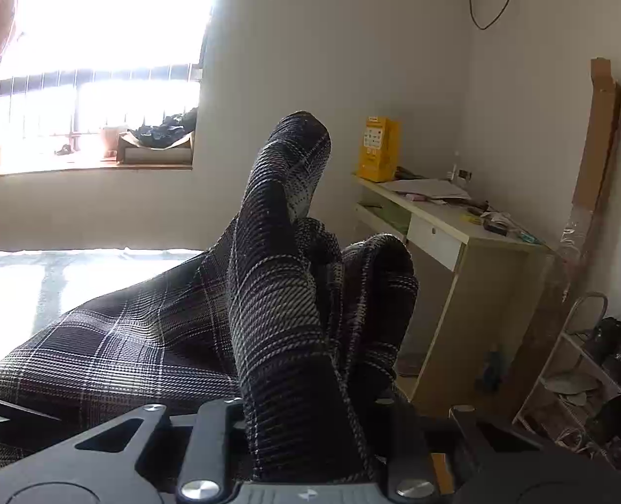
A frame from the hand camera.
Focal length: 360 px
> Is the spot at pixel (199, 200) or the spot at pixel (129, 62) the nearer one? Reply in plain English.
That's the spot at pixel (199, 200).
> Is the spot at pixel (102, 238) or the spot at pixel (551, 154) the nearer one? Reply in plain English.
That's the spot at pixel (551, 154).
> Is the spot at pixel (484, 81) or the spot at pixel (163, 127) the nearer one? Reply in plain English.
That's the spot at pixel (484, 81).
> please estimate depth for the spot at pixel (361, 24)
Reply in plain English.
It's roughly 4.4ft from the lens.
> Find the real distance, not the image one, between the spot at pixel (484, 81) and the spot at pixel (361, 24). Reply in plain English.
My estimate is 1.9ft.
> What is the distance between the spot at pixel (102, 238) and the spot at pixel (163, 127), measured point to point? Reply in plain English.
2.0ft
